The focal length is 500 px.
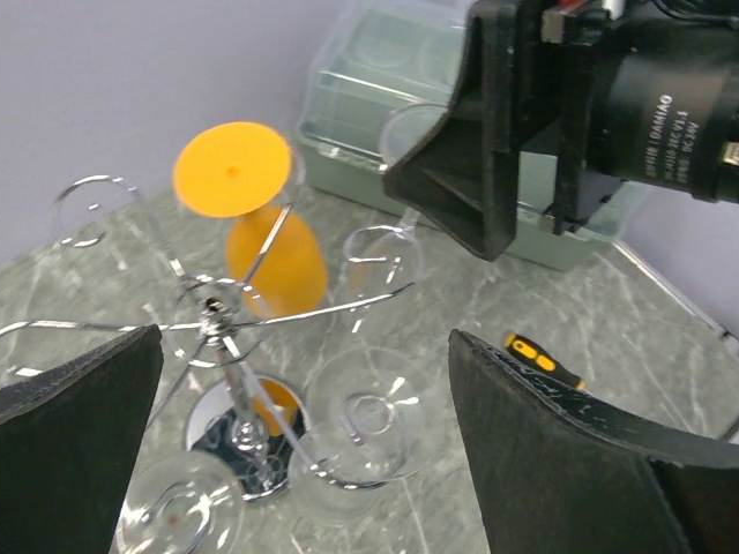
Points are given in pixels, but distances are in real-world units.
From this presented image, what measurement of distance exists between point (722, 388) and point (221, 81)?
2.507 feet

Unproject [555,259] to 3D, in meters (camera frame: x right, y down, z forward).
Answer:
(0.251, -0.024, 0.701)

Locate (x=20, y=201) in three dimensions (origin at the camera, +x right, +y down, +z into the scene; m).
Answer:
(-0.430, -0.093, 0.573)

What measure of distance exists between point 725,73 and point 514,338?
1.646 ft

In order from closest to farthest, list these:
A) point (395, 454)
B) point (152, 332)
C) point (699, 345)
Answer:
1. point (152, 332)
2. point (395, 454)
3. point (699, 345)

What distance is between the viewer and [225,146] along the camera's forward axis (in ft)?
1.053

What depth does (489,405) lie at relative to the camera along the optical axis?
114 millimetres

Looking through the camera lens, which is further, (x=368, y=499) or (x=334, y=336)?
(x=334, y=336)

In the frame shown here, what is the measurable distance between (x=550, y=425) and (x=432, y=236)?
2.143 ft

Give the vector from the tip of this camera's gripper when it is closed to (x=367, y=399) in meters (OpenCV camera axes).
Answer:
(0.019, 0.045, 0.109)

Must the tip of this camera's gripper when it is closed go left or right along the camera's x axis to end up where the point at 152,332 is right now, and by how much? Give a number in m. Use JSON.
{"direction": "left", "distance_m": 0.043}

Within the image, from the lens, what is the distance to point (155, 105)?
0.604m

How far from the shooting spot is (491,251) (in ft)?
0.705

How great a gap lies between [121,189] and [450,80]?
453 millimetres

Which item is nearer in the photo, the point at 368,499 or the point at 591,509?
the point at 591,509

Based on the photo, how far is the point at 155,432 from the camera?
0.541 m

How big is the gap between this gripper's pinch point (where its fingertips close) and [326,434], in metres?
0.114

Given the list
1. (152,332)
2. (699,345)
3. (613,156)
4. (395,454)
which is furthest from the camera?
(699,345)

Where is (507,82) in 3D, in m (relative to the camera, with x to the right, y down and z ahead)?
(0.044, -0.063, 0.167)

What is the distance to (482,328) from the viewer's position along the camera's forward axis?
0.668 metres

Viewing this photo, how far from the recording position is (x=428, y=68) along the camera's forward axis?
58.1 centimetres

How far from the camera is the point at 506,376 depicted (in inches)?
4.20

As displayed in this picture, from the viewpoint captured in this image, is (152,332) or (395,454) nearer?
(152,332)

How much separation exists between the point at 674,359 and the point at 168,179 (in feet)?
2.425

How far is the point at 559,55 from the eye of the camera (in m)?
0.182

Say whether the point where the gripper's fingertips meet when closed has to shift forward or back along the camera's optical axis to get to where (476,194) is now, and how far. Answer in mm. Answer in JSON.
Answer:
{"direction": "forward", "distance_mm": 72}

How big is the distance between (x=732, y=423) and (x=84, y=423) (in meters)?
0.769
